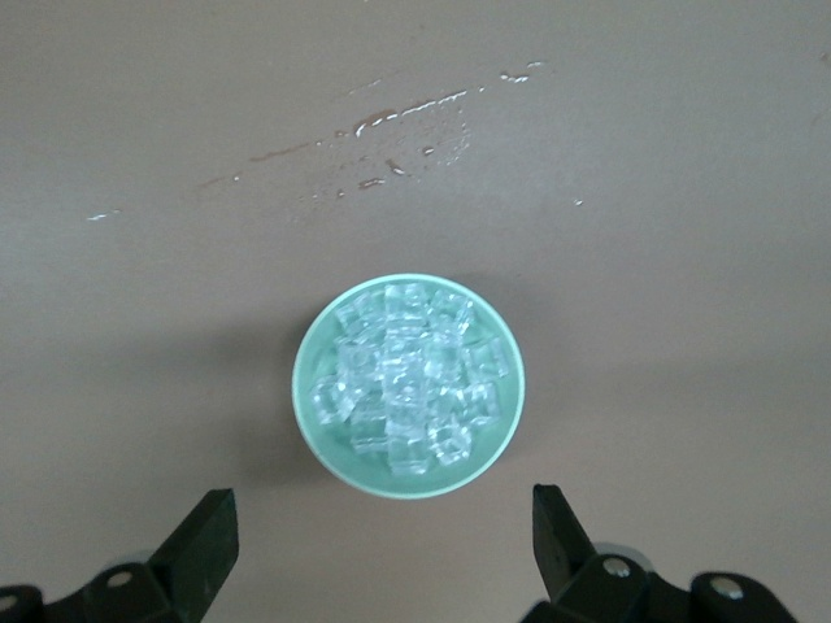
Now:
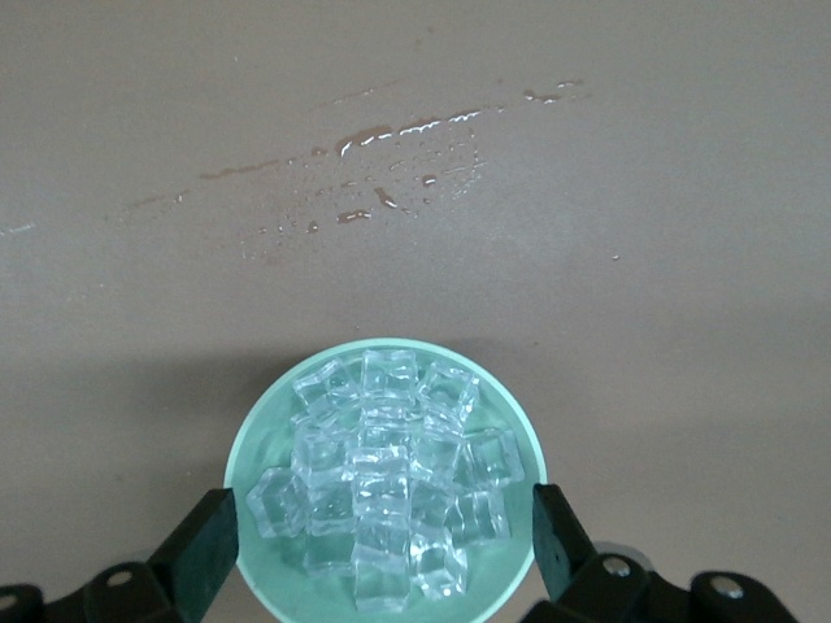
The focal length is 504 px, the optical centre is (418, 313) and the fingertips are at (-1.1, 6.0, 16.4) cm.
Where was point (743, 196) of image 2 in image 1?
[684, 147]
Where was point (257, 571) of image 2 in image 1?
[319, 445]
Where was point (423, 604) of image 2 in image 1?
[439, 467]
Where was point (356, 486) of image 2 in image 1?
[385, 382]
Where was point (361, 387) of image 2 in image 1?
[385, 313]
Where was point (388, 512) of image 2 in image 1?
[410, 399]
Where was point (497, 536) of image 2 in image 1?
[490, 415]
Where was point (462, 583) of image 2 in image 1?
[467, 452]
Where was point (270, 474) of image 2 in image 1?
[322, 380]
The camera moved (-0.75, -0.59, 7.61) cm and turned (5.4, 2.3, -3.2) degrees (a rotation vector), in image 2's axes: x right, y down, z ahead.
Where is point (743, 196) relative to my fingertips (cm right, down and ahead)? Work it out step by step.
In image 1: (684, 147)
Lens distortion: small
Without the rotation = (684, 147) rotated by (-5.4, -2.3, 3.2) degrees = (660, 215)
Parallax in x = 660 - 743 = -83 px
Pixels from centre = 660 - 418 = 242 px
Depth = (focal length * move right - pixels from centre * move ahead) / parallax = (504 * (-0.75) - 242 * 7.61) / (-83) = (-378 - 1841.62) / (-83) = -2219.62 / (-83) = 26.7 cm
Right of the camera ≈ 17.4 cm
Down from the camera ≈ -6.3 cm
From the fingertips = (right, down, depth) - fingertips = (17.4, -6.3, 26.7) - (-1.1, 6.0, 16.4) = (18.5, -12.3, 10.3) cm
Would closing now pinch that exact spot? no
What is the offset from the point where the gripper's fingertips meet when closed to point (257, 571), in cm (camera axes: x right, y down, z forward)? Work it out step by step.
In image 1: (319, 445)
Lens distortion: small
Without the rotation = (319, 445) rotated by (-5.4, -2.3, 3.2) degrees = (286, 492)
Parallax in y = 492 - 571 = -79 px
Pixels from centre = 492 - 313 = 179 px
Depth = (focal length * move down - pixels from centre * move ahead) / parallax = (504 * (-0.59) - 179 * 7.61) / (-79) = (-297.36 - 1362.19) / (-79) = -1659.55 / (-79) = 21.0 cm
Right of the camera ≈ -6.8 cm
Down from the camera ≈ 10.9 cm
From the fingertips = (right, down, depth) - fingertips = (-6.8, 10.9, 21.0) - (-1.1, 6.0, 16.4) = (-5.7, 4.9, 4.6) cm
Would closing now pinch that exact spot? no
